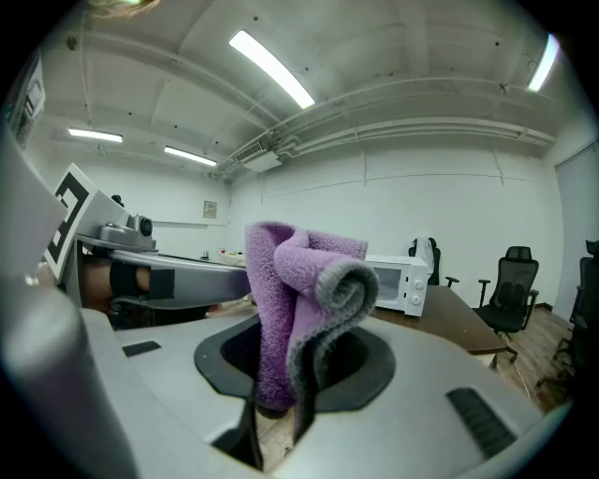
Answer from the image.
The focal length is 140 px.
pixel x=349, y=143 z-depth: 245 centimetres.
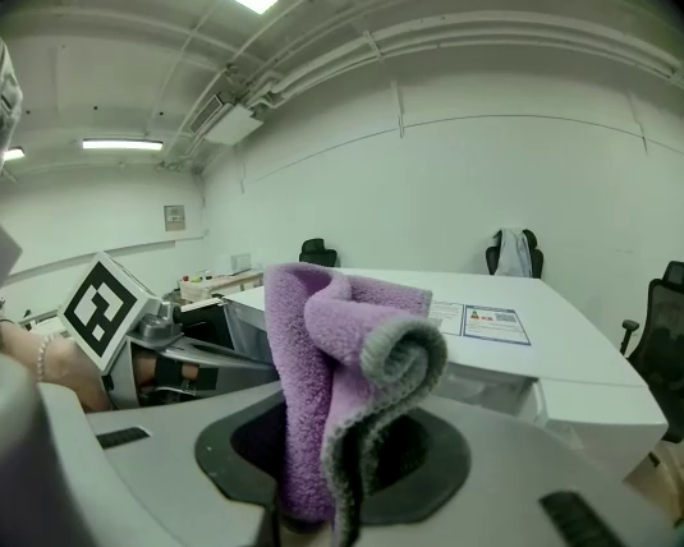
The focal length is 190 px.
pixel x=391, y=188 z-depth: 178 centimetres.
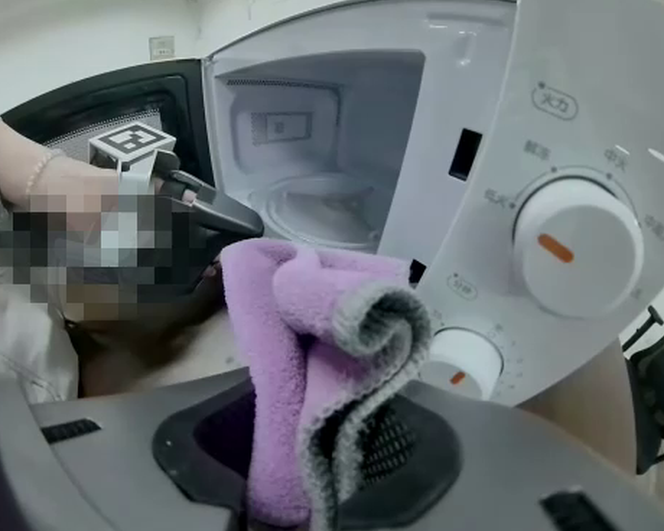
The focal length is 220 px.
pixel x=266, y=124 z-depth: 33 centimetres.
